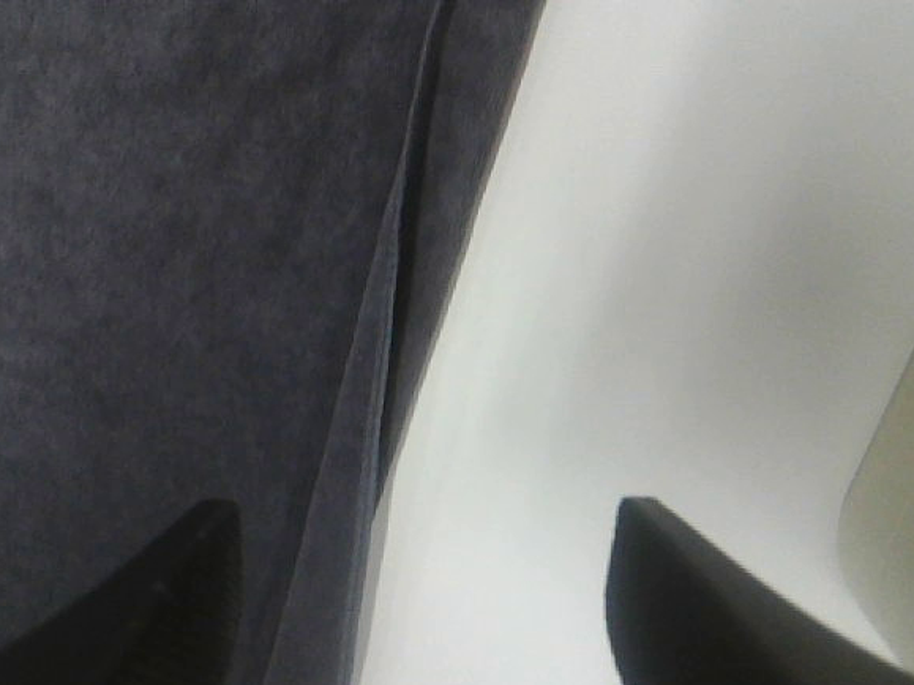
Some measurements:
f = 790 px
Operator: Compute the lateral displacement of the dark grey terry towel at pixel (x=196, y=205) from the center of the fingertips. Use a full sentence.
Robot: For the fingers to line up with the dark grey terry towel, the hand should shift 7.3 centimeters left.
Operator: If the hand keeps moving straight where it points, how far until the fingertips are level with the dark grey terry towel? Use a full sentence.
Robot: Looking down the gripper's axis, the fingertips are behind the dark grey terry towel by 16.6 centimeters.
